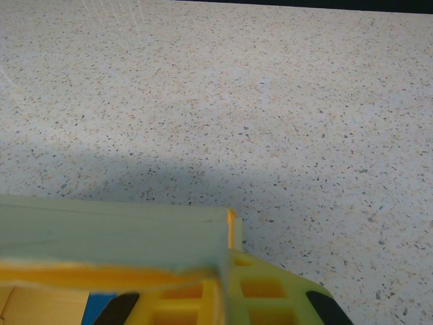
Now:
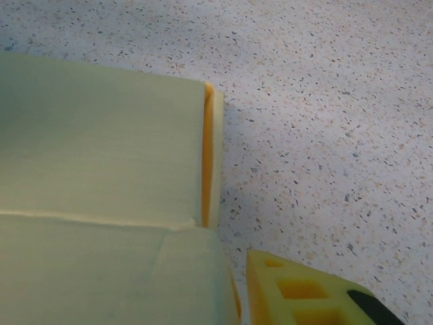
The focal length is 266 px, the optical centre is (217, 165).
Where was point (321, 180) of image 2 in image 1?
[348, 277]
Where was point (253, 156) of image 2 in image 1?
[276, 261]
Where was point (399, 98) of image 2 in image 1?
[422, 165]
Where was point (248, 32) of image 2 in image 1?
[259, 124]
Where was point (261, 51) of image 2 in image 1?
[273, 141]
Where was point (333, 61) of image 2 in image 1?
[345, 137]
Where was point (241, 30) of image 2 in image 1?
[252, 123]
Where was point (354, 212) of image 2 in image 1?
[389, 312]
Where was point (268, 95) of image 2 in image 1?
[285, 189]
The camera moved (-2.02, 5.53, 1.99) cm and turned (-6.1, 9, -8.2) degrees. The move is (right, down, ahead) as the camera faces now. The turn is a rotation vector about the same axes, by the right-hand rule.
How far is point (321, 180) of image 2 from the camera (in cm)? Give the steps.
In image 1: (348, 277)
Lens distortion: small
Corrected for the turn = (348, 277) rotated by (6.1, -9, 8.2) degrees = (282, 253)
Parallax in y = 253 - 180 = 73 px
Pixels from centre = 253 - 165 = 88 px
Depth = (focal length * move down - pixels from centre * move ahead) / parallax = (266 * 5.53 - 88 * 1.99) / 73 = (1470.98 - 175.12) / 73 = 1295.86 / 73 = 17.8 cm
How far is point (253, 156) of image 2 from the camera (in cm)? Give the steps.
In image 1: (276, 261)
Lens distortion: small
Corrected for the turn = (276, 261) rotated by (6.1, -9, 8.2) degrees = (221, 233)
Parallax in y = 233 - 156 = 77 px
Pixels from centre = 233 - 165 = 68 px
Depth = (focal length * move down - pixels from centre * move ahead) / parallax = (266 * 5.53 - 68 * 1.99) / 77 = (1470.98 - 135.32) / 77 = 1335.66 / 77 = 17.3 cm
